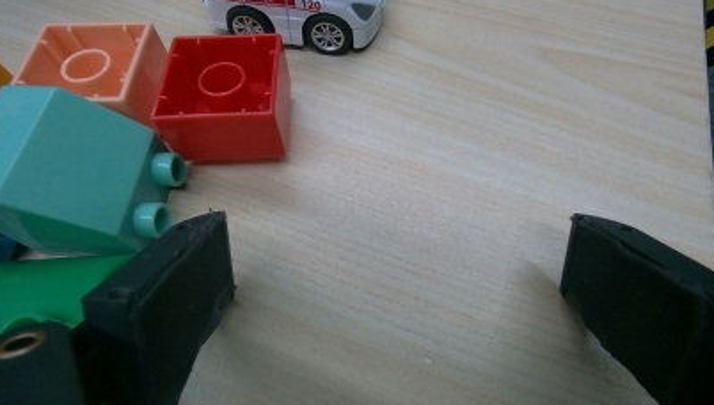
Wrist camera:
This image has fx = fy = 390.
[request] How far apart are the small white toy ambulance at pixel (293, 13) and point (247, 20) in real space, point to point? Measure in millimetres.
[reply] 18
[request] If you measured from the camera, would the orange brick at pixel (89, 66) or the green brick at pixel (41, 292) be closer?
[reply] green brick
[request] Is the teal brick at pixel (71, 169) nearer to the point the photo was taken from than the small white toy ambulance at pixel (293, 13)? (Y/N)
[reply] Y
